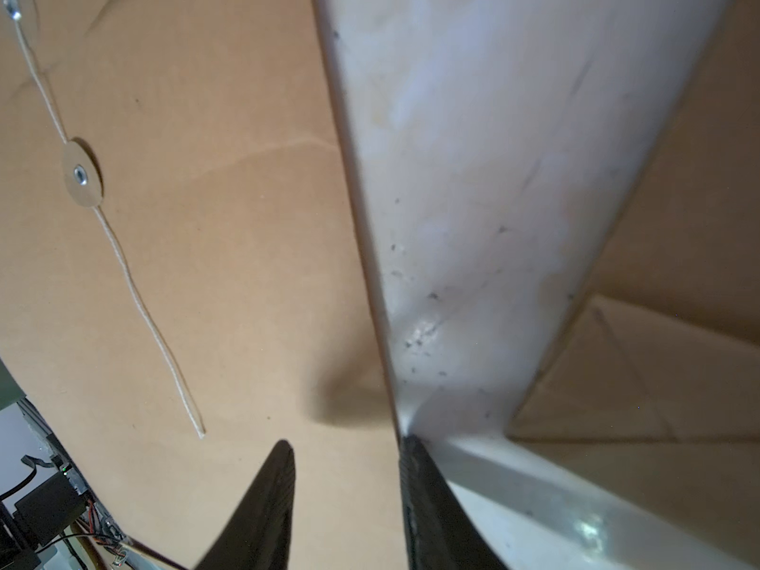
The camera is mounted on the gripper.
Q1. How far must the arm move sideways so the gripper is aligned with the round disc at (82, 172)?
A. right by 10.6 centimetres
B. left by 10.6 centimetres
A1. B. left by 10.6 centimetres

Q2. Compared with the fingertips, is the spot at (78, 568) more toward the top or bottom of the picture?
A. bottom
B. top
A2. A. bottom

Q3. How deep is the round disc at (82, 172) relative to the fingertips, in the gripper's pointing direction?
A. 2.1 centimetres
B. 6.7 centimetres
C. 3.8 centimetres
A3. B. 6.7 centimetres

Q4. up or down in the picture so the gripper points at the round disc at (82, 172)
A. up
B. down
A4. A. up

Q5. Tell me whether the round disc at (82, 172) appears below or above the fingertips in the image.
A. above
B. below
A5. A. above

